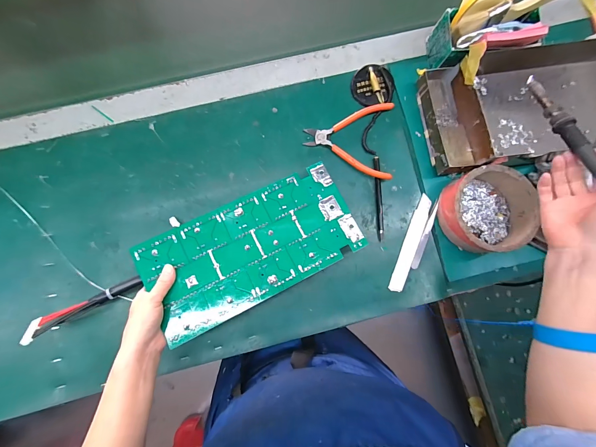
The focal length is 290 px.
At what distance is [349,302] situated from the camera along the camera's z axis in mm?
432

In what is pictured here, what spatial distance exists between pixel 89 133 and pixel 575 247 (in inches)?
26.26

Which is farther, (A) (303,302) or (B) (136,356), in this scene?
(A) (303,302)

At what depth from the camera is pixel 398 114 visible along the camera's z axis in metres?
0.467

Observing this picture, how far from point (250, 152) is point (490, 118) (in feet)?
1.287

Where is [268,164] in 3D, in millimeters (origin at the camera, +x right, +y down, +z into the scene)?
(-47, -94, 458)

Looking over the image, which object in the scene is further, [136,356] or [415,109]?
[415,109]

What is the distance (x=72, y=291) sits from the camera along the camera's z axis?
41.9 centimetres

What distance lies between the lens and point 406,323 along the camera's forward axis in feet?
3.776

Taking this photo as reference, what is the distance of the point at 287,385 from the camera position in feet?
0.911

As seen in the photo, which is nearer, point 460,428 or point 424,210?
point 424,210

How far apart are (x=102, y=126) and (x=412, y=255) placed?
20.85 inches

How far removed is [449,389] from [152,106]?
4.151ft

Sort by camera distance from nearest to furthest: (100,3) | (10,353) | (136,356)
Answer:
(136,356), (10,353), (100,3)

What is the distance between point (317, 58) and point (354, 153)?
0.175 meters

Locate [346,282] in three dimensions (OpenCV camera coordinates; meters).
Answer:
(0.074, 0.089, 0.437)

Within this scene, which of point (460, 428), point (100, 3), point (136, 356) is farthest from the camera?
point (460, 428)

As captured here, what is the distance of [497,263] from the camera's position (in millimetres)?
441

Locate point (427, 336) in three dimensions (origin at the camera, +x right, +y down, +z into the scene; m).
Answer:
(0.497, 0.437, 1.106)

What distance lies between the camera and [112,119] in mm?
459

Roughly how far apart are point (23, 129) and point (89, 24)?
21.4 cm

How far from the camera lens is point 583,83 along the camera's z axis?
0.460 metres

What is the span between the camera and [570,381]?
29.5 centimetres
